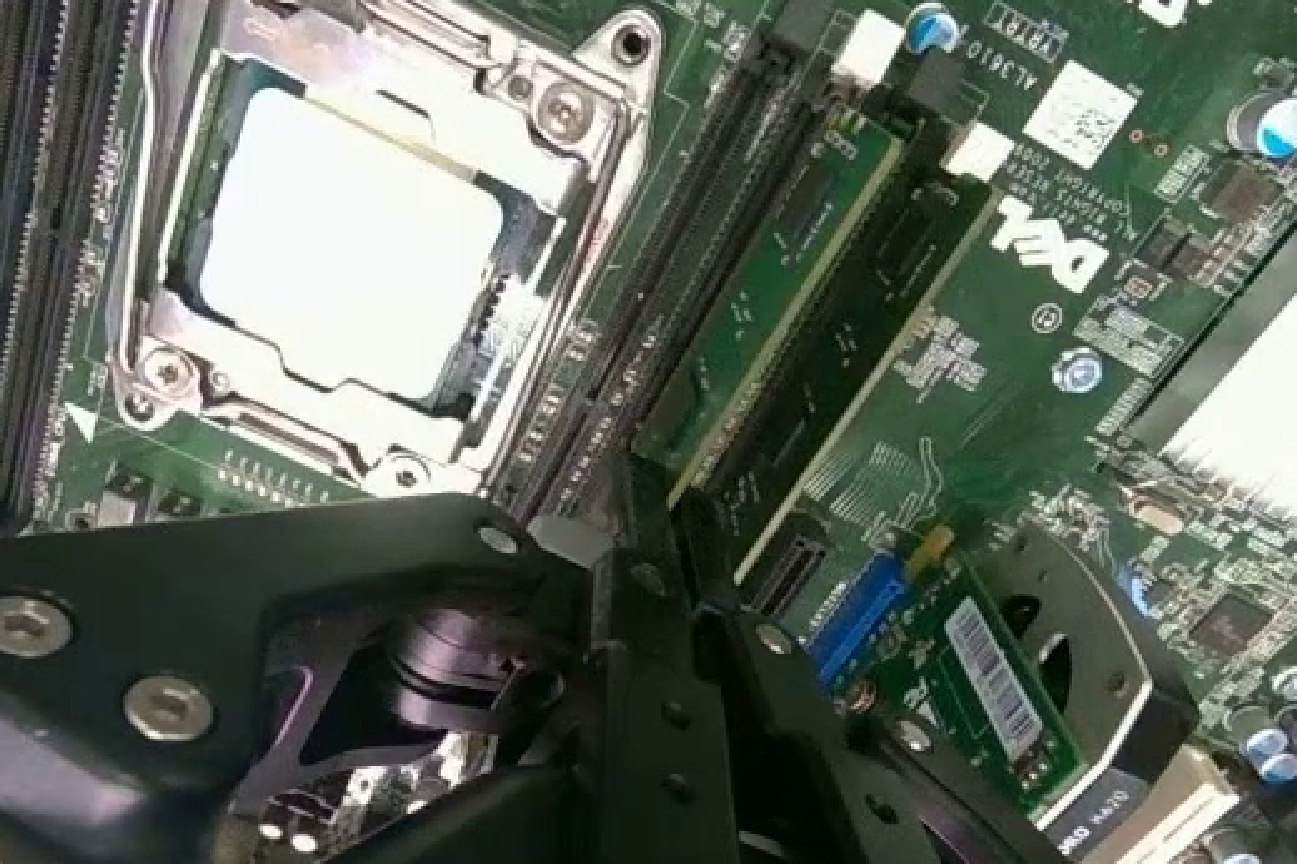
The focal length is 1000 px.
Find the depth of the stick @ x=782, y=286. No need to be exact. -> 15cm
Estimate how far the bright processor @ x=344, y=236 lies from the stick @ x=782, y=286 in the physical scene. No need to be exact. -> 7cm
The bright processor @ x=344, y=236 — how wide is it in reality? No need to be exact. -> 4cm
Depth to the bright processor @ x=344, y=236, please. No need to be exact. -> 16cm
